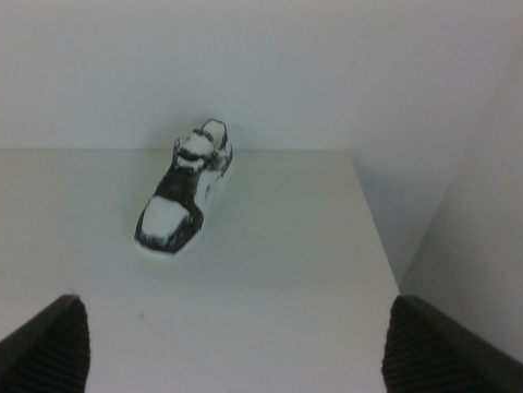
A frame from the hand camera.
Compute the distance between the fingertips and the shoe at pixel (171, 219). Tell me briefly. That's about 335 millimetres.
